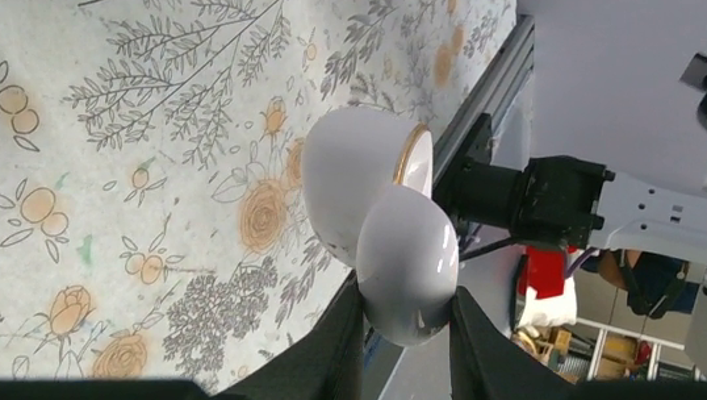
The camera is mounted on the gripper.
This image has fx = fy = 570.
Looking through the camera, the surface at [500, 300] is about 90.5 cm away.
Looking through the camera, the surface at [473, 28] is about 56.3 cm away.
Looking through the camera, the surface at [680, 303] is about 141.5 cm away.
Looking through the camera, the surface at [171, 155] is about 25.7 cm away.
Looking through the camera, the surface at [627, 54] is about 72.6 cm away.
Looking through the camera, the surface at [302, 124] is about 33.9 cm away.
